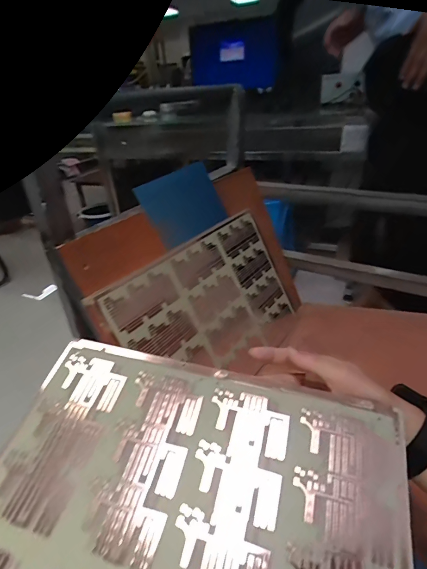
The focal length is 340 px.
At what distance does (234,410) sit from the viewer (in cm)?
31.7

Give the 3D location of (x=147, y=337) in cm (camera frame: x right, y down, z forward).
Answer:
(-11.7, 9.5, 60.5)

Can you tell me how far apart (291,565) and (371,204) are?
807mm

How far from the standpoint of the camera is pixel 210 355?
2.310ft

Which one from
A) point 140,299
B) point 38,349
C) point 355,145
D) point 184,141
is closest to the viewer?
point 140,299

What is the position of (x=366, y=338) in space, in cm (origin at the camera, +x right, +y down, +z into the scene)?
(42.0, 14.9, 92.7)

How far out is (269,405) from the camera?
1.045 ft

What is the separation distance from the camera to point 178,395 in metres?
0.331

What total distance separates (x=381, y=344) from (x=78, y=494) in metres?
0.851

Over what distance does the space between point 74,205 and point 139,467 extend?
2712 millimetres

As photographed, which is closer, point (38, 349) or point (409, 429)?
point (409, 429)

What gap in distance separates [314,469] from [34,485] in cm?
23.6

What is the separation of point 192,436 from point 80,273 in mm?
349

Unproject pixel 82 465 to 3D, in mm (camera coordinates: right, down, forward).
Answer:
(-114, 157, 293)

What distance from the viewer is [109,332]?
557mm

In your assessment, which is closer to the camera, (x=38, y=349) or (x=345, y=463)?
(x=345, y=463)

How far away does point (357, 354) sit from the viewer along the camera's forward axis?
934 millimetres

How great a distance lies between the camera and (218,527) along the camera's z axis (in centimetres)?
25.7

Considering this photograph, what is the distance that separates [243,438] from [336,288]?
1384 millimetres

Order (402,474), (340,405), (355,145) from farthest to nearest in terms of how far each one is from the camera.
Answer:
(355,145) → (340,405) → (402,474)

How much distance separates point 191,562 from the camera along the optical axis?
24.4 centimetres

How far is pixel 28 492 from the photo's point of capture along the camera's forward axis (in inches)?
11.14

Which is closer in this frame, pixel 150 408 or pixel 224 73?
pixel 150 408
